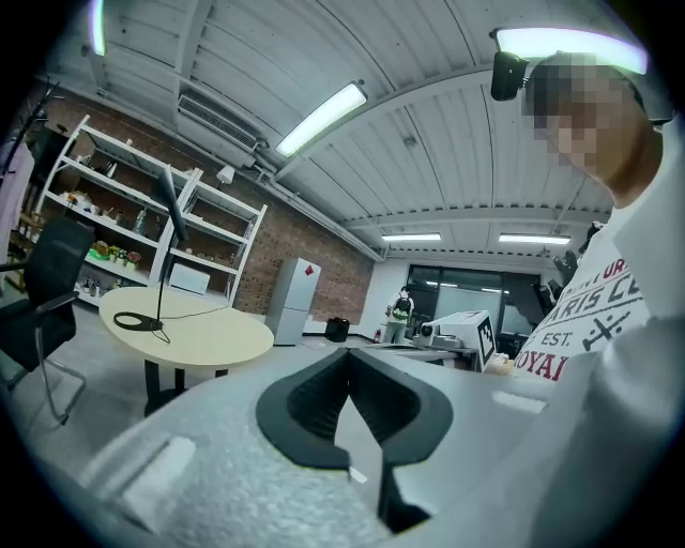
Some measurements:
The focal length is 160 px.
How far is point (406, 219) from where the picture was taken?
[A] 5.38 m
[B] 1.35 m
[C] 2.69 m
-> [C]
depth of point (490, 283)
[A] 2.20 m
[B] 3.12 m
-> [B]
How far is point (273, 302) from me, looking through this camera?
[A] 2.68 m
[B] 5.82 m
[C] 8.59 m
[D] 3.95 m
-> [A]
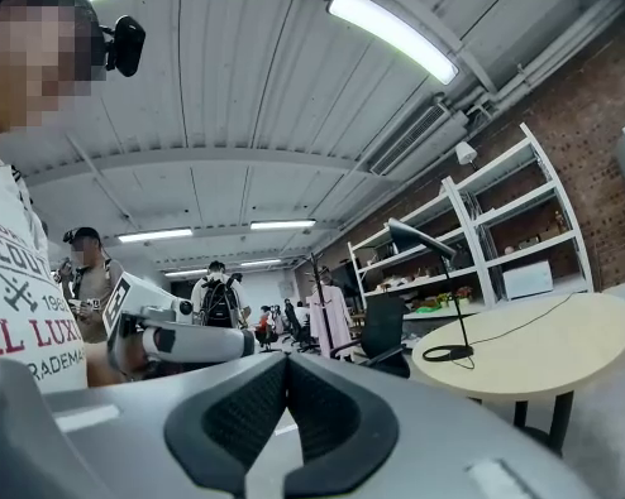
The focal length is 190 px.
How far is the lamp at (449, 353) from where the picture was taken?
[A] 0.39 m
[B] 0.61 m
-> [B]
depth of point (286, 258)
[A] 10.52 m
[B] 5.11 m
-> [B]
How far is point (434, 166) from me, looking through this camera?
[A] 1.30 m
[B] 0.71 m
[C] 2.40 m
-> [C]
